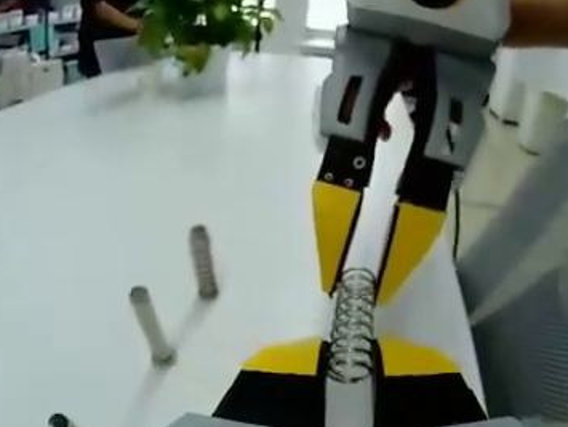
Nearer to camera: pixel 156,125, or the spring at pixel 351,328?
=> The spring at pixel 351,328
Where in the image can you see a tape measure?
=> No tape measure in view
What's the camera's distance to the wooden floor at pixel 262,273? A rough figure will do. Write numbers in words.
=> Not in frame
